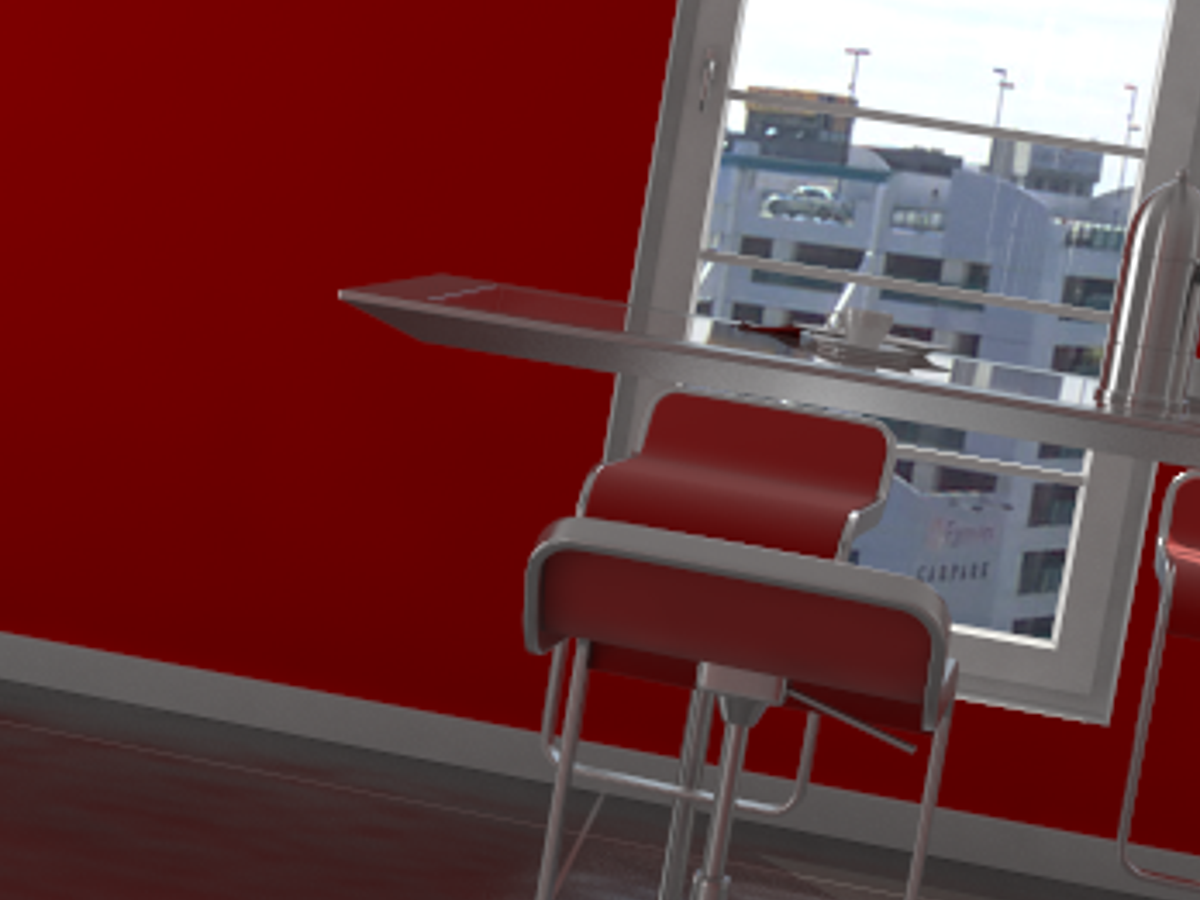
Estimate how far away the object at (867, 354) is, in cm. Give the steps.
Edge pixels: (804, 345), (926, 356)
Actual size ≈ 15.4 cm
Size in the image = √((926 − 804)² + (356 − 345)²) = 122 px
Focal length ≈ 3060 px
Distance = focal length × actual size / size in the image = 3060 × 15.4 / 122 = 386.3 cm
